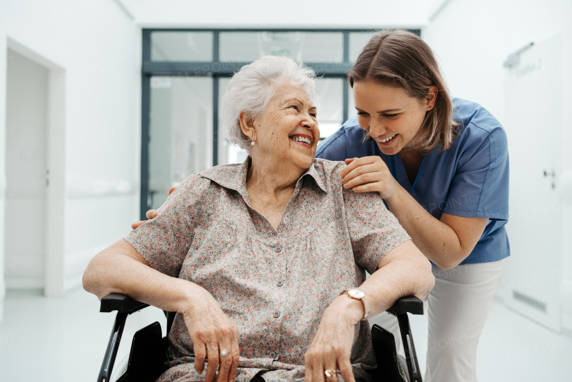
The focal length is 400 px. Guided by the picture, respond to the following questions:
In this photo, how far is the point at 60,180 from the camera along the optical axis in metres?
3.85

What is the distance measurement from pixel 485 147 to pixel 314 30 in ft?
16.3

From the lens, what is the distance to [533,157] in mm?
3304

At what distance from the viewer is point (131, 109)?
570 centimetres

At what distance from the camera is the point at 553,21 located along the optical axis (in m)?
3.05

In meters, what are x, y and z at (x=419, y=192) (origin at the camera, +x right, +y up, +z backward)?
(0.51, 0.00, -1.55)

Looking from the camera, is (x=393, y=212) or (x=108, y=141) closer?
(x=393, y=212)

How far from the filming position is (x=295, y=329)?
1.07 meters

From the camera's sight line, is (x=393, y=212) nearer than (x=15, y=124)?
Yes

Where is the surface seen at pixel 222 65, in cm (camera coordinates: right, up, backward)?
(-94, 187, -590)

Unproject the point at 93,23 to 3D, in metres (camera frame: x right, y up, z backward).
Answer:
(-2.13, 1.85, -4.36)

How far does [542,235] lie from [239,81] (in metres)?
2.89

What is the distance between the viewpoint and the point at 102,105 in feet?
15.3

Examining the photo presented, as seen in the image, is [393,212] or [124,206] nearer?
[393,212]

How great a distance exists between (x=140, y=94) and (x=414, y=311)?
5854 mm

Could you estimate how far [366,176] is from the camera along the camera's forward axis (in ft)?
3.96

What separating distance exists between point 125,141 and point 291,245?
15.9 feet

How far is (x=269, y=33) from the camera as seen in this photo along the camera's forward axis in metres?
5.85

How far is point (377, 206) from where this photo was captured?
1237 mm

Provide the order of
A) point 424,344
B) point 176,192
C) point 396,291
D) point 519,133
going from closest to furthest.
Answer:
point 396,291
point 176,192
point 424,344
point 519,133

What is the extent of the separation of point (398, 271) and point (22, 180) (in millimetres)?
4355

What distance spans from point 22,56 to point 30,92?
0.38 metres

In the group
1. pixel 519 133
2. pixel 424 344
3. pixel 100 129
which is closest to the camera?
pixel 424 344
